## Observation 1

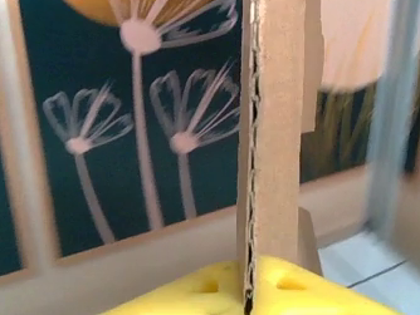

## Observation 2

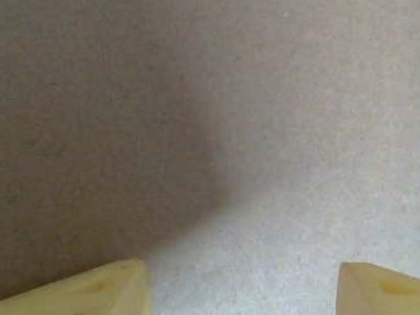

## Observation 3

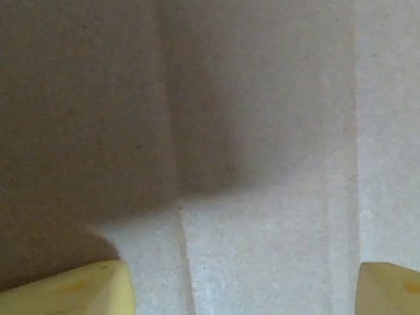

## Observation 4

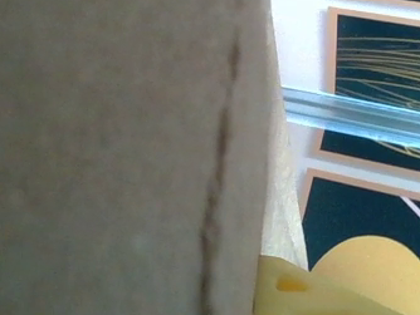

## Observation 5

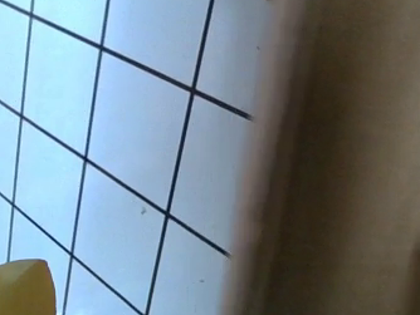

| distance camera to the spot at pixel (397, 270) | 0.105 meters |
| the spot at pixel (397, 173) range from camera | 0.100 meters |
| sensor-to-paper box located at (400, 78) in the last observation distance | 0.095 meters |
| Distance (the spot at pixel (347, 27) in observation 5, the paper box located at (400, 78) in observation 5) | 0.015 meters |
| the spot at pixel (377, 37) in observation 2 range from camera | 0.138 meters |
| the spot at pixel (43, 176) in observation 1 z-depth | 0.644 meters |
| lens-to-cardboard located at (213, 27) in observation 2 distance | 0.106 meters |
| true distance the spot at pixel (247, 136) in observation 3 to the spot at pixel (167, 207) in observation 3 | 0.023 meters |
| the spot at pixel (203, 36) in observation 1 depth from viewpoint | 0.655 meters |
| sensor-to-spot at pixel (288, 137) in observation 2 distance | 0.122 meters |
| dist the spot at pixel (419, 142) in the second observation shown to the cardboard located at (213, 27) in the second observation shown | 0.085 meters |
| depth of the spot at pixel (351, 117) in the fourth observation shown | 0.741 meters |
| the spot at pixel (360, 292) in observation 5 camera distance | 0.107 meters |
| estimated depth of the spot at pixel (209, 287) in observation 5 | 0.370 meters |
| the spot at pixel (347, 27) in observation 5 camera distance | 0.093 meters |
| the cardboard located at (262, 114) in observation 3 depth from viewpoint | 0.109 meters |
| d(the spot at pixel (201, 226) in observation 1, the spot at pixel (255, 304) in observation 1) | 0.727 meters |
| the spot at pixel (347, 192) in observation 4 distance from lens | 0.728 meters |
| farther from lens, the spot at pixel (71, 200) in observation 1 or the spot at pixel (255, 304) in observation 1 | The spot at pixel (71, 200) in observation 1 |
